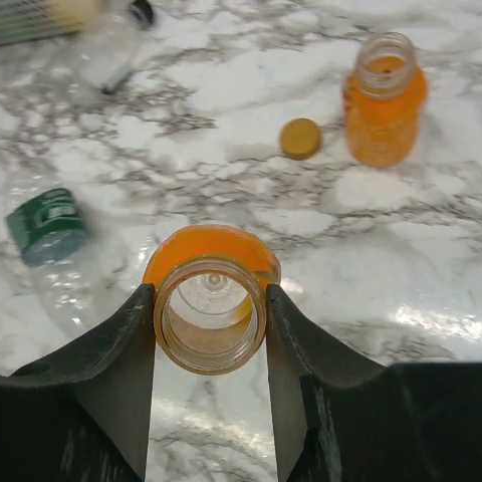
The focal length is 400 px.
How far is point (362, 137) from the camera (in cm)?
31.7
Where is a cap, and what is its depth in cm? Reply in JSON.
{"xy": [301, 135], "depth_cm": 37.6}
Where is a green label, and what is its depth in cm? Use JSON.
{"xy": [47, 218], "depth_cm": 39.5}
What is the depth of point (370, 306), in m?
0.33
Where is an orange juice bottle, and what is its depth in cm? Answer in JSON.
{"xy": [386, 85], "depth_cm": 26.6}
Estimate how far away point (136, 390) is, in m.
0.10
